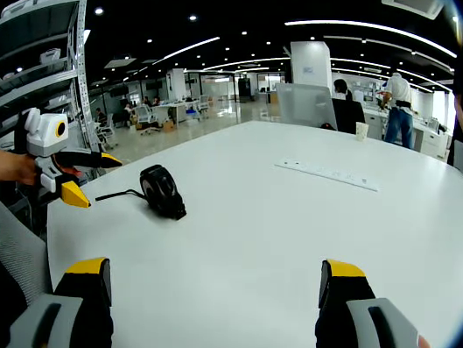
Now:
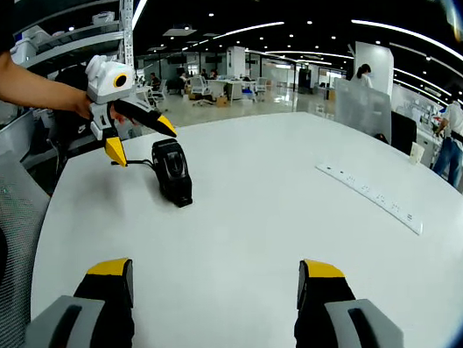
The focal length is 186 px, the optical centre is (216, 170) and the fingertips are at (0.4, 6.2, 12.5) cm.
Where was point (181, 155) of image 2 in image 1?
[169, 177]
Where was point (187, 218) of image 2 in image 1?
[187, 227]
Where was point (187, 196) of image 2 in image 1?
[181, 209]
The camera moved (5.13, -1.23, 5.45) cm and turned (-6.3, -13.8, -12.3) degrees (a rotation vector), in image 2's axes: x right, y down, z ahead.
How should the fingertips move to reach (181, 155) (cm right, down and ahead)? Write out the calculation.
Match in image 1: (169, 177)
Lens distortion: small
Without the rotation = (169, 177) rotated by (6.3, 13.8, 12.3) degrees = (216, 151)
Parallax in x = 216 - 181 = 35 px
Pixels from centre = 216 - 216 = 0 px
Depth = (focal length * move right - pixels from centre * move ahead) / parallax = (186 * 5.13 - 0 * 5.45) / 35 = (954.18 - 0) / 35 = 954.18 / 35 = 27.3 cm
Right of the camera = (x - centre x) * depth / focal length = (181 - 216) * 27.3 / 186 = -5.1 cm
Down from the camera = (y - centre y) * depth / focal length = (155 - 170) * 27.3 / 186 = -2.2 cm
From the fingertips = (right, down, depth) - fingertips = (-5.1, -2.2, 27.3) - (0.4, 6.2, 12.5) = (-5.5, -8.4, 14.8) cm
Between the fingers? no
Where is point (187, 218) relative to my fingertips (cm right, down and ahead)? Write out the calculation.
Match in image 1: (187, 227)
Lens distortion: small
Without the rotation = (187, 227) rotated by (6.3, 13.8, 12.3) degrees = (223, 202)
Parallax in x = 223 - 187 = 36 px
Pixels from centre = 223 - 216 = 7 px
Depth = (focal length * move right - pixels from centre * move ahead) / parallax = (186 * 5.13 - 7 * 5.45) / 36 = (954.18 - 38.15) / 36 = 916.03 / 36 = 25.4 cm
Right of the camera ~ -4.1 cm
Down from the camera ~ 6.8 cm
From the fingertips = (right, down, depth) - fingertips = (-4.1, 6.8, 25.4) - (0.4, 6.2, 12.5) = (-4.5, 0.6, 12.9) cm
Between the fingers? no
